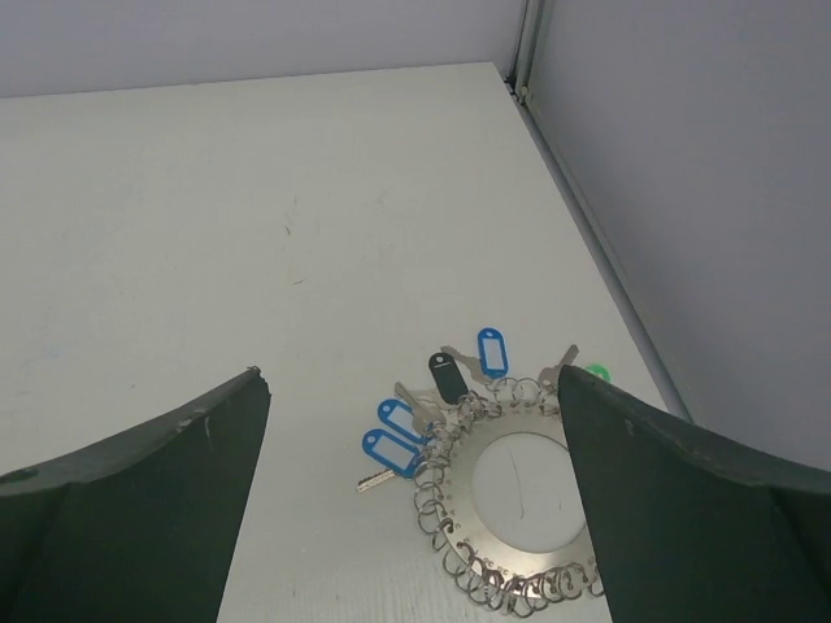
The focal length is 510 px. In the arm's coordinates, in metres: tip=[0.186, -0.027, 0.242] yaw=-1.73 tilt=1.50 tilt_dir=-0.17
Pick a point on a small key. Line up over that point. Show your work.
Small key: pixel (387, 474)
Going straight down, the gripper lands at: (405, 545)
Offset right in the picture ≈ -0.014 m
Offset up in the picture ≈ 0.047 m
Picture right, in the arm's axes = (cos(yaw), sin(yaw)) = (cos(-1.73), sin(-1.73)) = (-0.159, -0.987)
Picture up, in the arm's axes = (-sin(yaw), cos(yaw)) = (0.987, -0.159)
Move = offset right * picture right + offset up * picture up = -0.014 * (-0.159, -0.987) + 0.047 * (0.987, -0.159) = (0.049, 0.006) m
Target = tip + move = (0.186, -0.027) + (0.049, 0.006) = (0.235, -0.021) m
Length of the move = sqrt(0.049^2 + 0.006^2) = 0.049 m
Lined up before the move (within 0.02 m)? 0.049 >= 0.02, so no
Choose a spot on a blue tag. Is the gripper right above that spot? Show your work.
Blue tag: pixel (491, 343)
Going straight down, the gripper lands at: (405, 545)
Offset right in the picture ≈ 0.071 m
Offset up in the picture ≈ 0.158 m
Picture right, in the arm's axes = (cos(yaw), sin(yaw)) = (cos(-1.73), sin(-1.73)) = (-0.159, -0.987)
Picture up, in the arm's axes = (-sin(yaw), cos(yaw)) = (0.987, -0.159)
Move = offset right * picture right + offset up * picture up = 0.071 * (-0.159, -0.987) + 0.158 * (0.987, -0.159) = (0.145, -0.095) m
Target = tip + move = (0.186, -0.027) + (0.145, -0.095) = (0.331, -0.122) m
Length of the move = sqrt(0.145^2 + (-0.095)^2) = 0.173 m
Lined up (within 0.02 m)? 0.173 >= 0.02, so no
